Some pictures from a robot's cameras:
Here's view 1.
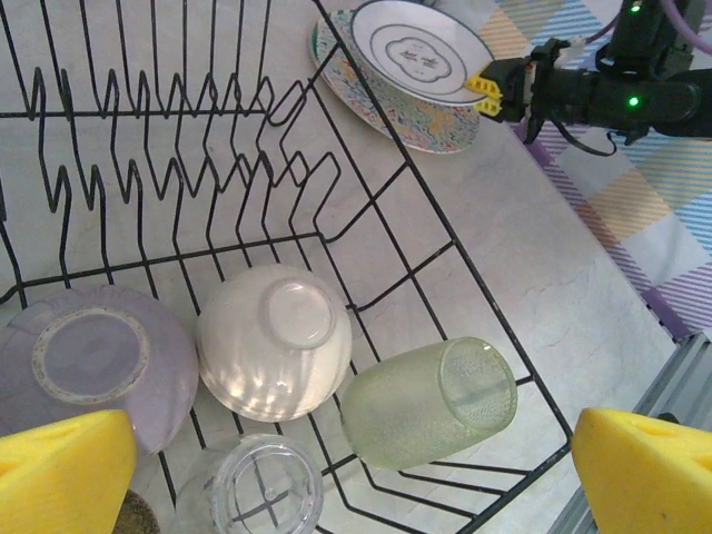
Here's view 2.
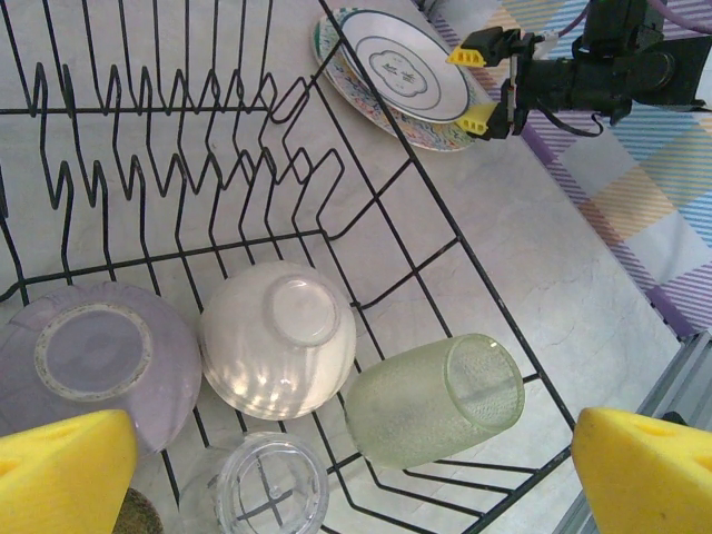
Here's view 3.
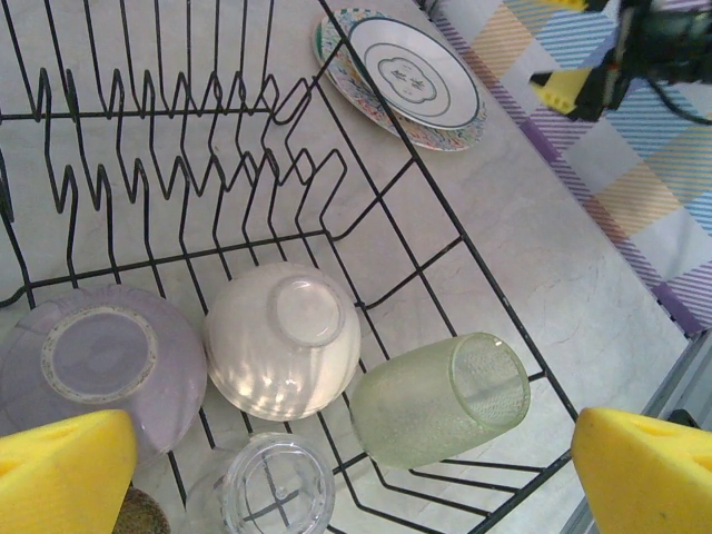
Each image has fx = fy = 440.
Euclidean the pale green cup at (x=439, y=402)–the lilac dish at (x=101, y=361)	0.179 m
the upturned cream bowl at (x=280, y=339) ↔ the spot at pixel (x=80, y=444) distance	0.189 m
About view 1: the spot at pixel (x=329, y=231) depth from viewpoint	0.439 m
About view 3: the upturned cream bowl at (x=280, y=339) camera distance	0.265 m
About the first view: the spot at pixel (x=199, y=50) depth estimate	0.481 m
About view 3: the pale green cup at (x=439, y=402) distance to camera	0.246 m
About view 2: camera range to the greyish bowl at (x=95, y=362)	0.212 m
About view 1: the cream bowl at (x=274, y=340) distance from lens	0.267 m
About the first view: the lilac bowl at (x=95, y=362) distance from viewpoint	0.215 m
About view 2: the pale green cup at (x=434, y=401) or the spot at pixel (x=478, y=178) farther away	The spot at pixel (x=478, y=178)
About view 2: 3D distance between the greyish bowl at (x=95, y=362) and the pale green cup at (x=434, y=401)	0.178 m
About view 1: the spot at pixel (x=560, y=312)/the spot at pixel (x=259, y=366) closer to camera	The spot at pixel (x=259, y=366)
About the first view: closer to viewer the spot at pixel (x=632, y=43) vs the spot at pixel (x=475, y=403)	The spot at pixel (x=475, y=403)
